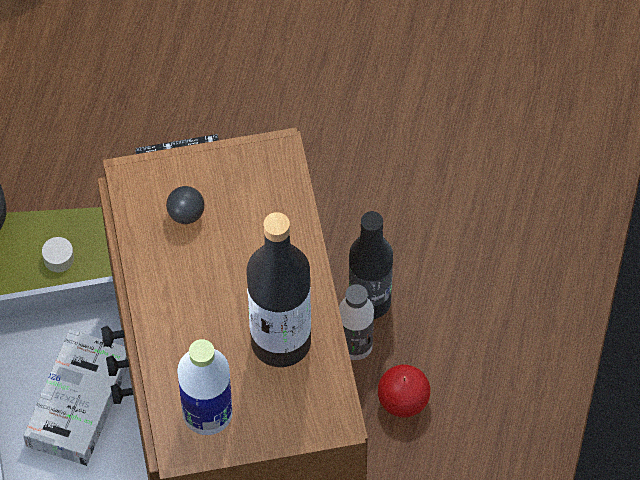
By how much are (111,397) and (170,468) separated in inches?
16.24

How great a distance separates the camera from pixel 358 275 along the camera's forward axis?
370.6 cm

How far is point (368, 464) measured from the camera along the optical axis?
370.4 centimetres

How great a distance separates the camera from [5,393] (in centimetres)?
374.1

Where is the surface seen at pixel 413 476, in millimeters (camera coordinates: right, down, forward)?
(127, 322, 3695)

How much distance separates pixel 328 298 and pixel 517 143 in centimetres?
62.6

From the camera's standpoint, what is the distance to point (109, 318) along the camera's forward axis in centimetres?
379.6

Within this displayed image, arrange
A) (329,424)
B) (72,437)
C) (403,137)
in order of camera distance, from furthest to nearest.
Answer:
(403,137) > (72,437) > (329,424)

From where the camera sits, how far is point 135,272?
11.309 ft

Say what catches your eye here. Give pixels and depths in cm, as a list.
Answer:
- cylinder (58,254): 383.3 cm

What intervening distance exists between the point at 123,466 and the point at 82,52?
26.83 inches

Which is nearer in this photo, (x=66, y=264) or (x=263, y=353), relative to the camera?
(x=263, y=353)

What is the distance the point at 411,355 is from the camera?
3.783 m

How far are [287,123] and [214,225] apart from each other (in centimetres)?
51.6

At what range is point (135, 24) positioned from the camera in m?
4.048

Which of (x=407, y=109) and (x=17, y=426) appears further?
(x=407, y=109)

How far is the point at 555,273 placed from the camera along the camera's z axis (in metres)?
3.844

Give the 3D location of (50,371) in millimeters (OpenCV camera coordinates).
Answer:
(-373, 182, 3757)
